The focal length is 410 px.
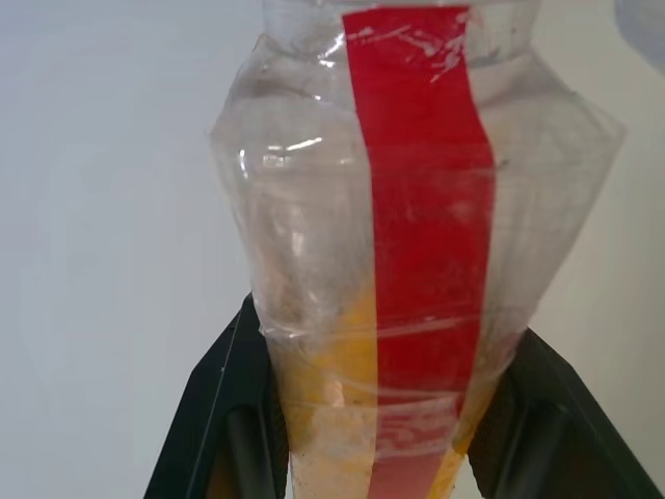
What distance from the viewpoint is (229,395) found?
2.39 inches

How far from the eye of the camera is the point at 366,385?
62 millimetres

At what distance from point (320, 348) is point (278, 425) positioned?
0.057 ft

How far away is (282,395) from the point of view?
0.069m

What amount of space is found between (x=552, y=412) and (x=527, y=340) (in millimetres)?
13

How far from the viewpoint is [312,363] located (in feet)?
0.209

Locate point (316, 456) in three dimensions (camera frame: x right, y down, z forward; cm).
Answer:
(-0.3, 3.7, 7.3)

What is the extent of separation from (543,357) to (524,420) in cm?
1.2

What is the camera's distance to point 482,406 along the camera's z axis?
68mm

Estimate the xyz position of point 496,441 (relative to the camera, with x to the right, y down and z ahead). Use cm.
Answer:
(2.7, 3.2, 6.8)

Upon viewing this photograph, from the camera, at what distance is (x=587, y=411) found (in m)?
0.062

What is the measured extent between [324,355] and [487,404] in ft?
0.098

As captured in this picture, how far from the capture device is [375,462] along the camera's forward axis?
70 millimetres

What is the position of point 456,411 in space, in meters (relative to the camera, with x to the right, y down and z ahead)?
(0.020, 0.025, 0.065)

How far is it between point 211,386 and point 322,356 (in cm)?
1.8

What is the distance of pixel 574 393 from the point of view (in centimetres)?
6.4

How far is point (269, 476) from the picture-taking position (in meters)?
0.069
